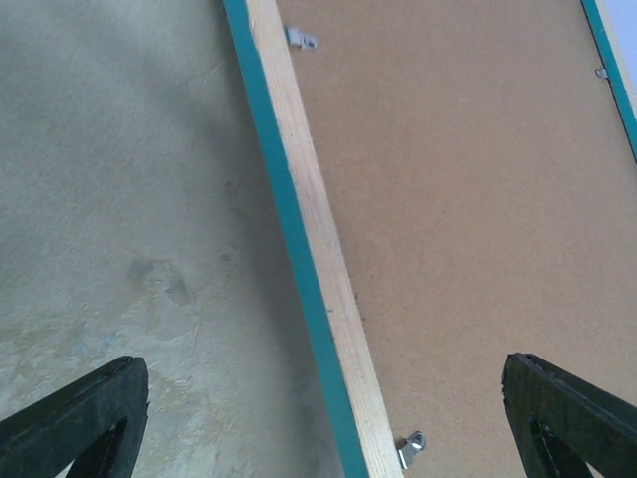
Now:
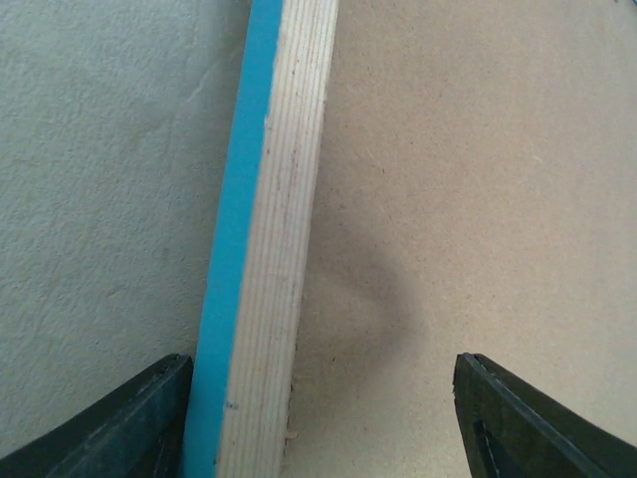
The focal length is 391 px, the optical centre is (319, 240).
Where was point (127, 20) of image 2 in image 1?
[191, 18]
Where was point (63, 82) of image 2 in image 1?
[159, 38]
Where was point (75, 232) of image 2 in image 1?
[154, 116]
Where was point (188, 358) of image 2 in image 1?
on the gripper
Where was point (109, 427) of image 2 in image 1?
on the gripper
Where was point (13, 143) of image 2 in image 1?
[134, 60]
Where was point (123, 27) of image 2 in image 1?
[188, 21]
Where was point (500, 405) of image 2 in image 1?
on the gripper
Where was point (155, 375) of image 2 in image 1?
on the gripper
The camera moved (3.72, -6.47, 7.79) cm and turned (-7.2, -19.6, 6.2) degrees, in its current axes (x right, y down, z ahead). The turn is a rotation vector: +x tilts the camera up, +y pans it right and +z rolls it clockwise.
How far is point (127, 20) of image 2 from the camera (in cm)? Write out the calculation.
Same point in image 1: (191, 18)
Lens distortion: small
Without the rotation = (191, 18) rotated by (7.2, 19.6, -6.2) degrees = (299, -27)
Disparity in x = 299 - 127 = 172 px
Pixels from centre = 299 - 319 = -20 px
Depth = (focal length · move right - pixels from centre · move ahead) / disparity = (391 · 3.72 - (-20) · 7.79) / 172 = (1454.52 - (-155.8)) / 172 = 1610.32 / 172 = 9.4 cm
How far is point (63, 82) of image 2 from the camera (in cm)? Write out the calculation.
Same point in image 1: (159, 38)
Lens distortion: small
Without the rotation = (159, 38) rotated by (7.2, 19.6, -6.2) degrees = (272, 4)
Disparity in x = 272 - 63 = 209 px
Pixels from centre = 272 - 319 = -47 px
Depth = (focal length · move right - pixels from centre · move ahead) / disparity = (391 · 3.72 - (-47) · 7.79) / 209 = (1454.52 - (-366.13)) / 209 = 1820.65 / 209 = 8.7 cm
